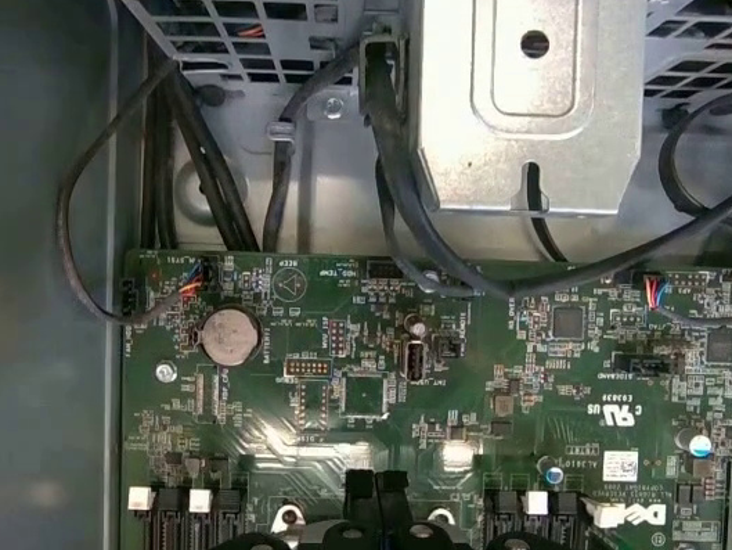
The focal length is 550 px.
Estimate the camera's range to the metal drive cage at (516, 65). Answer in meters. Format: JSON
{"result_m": 0.118}

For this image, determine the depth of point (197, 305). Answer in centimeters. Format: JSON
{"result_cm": 19.7}

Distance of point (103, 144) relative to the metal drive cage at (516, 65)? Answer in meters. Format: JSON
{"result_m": 0.123}

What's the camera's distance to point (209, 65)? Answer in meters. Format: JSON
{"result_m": 0.185}

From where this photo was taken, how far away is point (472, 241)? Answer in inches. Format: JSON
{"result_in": 8.4}

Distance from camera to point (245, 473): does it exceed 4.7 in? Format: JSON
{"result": true}

